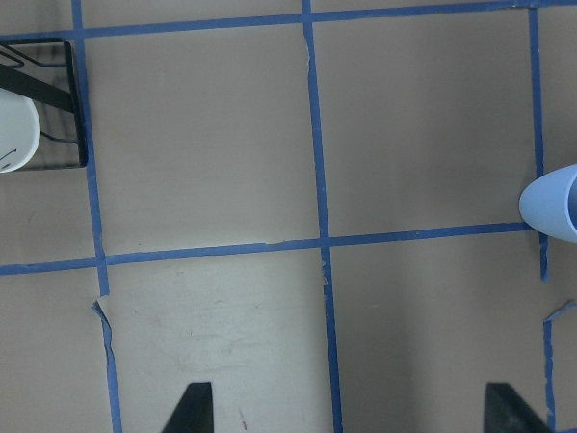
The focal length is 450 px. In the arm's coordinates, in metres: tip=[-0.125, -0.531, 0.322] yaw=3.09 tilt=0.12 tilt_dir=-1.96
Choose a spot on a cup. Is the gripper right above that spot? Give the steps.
Cup: at (563, 212)
Spot straight below the gripper: (313, 284)
Gap right in the picture ≈ 0.218 m
Gap up in the picture ≈ 0.070 m
Picture right, in the arm's axes = (cos(yaw), sin(yaw)) = (cos(3.09), sin(3.09)) = (-0.999, 0.052)
Picture up, in the arm's axes = (-sin(yaw), cos(yaw)) = (-0.052, -0.999)
Move = gap right × picture right + gap up × picture up = 0.218 × (-0.999, 0.052) + 0.070 × (-0.052, -0.999) = (-0.221, -0.059) m
Goal = tip + move = (-0.125, -0.531) + (-0.221, -0.059) = (-0.346, -0.590) m
Length of the move = √((-0.221)² + (-0.059)²) = 0.229 m
Lined up (within 0.02 m)? 0.229 ≥ 0.02, so no
